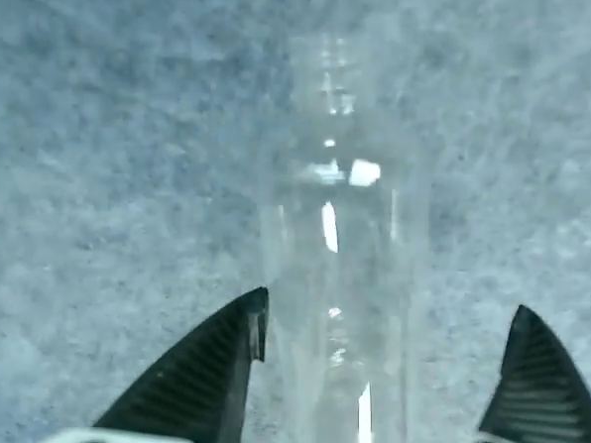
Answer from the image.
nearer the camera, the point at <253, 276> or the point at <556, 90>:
the point at <556, 90>
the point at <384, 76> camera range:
11.4 cm
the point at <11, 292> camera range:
15.9 cm
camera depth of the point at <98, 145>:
13.1 cm
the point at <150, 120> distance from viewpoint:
12.6 cm
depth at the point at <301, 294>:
13.9 cm
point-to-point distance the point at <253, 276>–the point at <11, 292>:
8.5 cm
